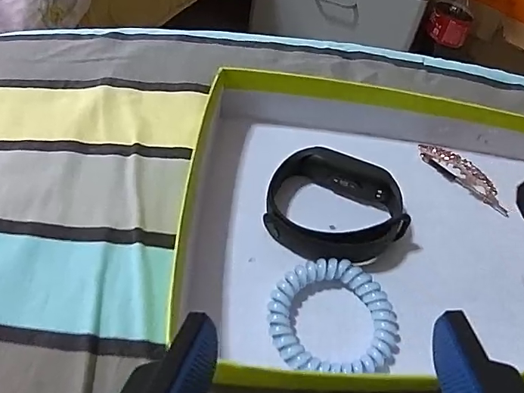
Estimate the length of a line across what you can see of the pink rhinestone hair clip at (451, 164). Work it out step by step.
True size ≈ 5.4 cm
Edges: (421, 144), (498, 196)
Size in pixels = √((498 - 421)² + (196 - 144)²) = 93 px
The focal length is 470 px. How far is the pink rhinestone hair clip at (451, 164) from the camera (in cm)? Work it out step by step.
Depth = focal length × true size / size in pixels = 470 × 5.4 / 93 = 27.3 cm
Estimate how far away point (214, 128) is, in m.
0.231
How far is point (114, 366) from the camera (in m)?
0.161
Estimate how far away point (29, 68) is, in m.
0.248
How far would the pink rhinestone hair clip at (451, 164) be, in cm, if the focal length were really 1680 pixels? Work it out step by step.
Depth = focal length × true size / size in pixels = 1680 × 5.4 / 93 = 97.5 cm
